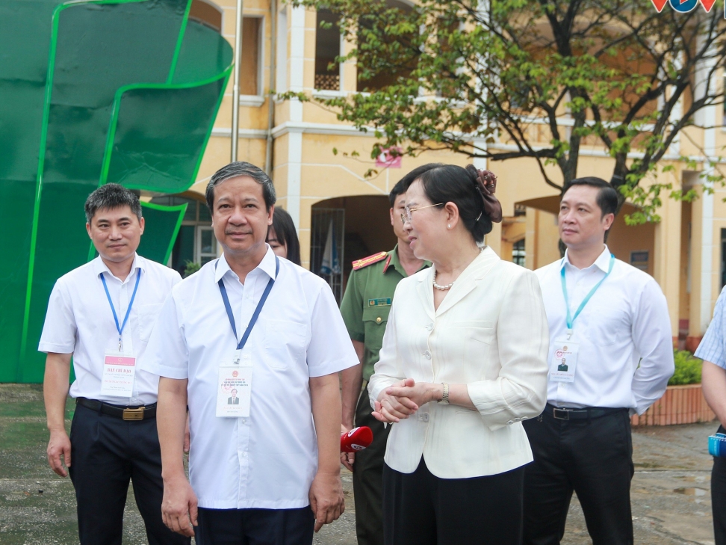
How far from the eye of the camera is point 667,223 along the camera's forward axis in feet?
59.2

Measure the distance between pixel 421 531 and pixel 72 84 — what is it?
7901 millimetres

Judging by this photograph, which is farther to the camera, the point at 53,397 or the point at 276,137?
the point at 276,137

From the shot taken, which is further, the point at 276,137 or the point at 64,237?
the point at 276,137

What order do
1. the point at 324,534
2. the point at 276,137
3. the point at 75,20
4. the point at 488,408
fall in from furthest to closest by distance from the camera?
the point at 276,137, the point at 75,20, the point at 324,534, the point at 488,408

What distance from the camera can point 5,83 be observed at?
30.3 ft

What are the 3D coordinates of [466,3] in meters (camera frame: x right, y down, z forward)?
(1.51, -3.92, 13.15)

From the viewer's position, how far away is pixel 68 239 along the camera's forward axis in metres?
9.43

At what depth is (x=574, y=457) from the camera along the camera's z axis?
3.68 meters

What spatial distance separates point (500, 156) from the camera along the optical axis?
34.1ft

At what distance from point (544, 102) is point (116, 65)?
15.2ft

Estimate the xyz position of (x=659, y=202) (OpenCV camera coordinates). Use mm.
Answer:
(2935, -696, 9015)

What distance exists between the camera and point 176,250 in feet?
56.7

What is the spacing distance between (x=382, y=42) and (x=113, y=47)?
2986 millimetres

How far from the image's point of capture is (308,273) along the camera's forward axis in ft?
9.89

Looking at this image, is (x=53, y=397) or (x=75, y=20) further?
(x=75, y=20)

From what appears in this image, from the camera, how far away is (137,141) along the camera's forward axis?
380 inches

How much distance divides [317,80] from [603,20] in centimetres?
676

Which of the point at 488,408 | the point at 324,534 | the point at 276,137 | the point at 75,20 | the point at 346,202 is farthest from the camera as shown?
the point at 346,202

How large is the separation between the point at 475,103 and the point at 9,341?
6145mm

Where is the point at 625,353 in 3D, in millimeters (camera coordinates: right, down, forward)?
(1111, 345, 3844)

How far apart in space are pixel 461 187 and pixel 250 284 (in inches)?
28.7

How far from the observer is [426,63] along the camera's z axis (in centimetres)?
954
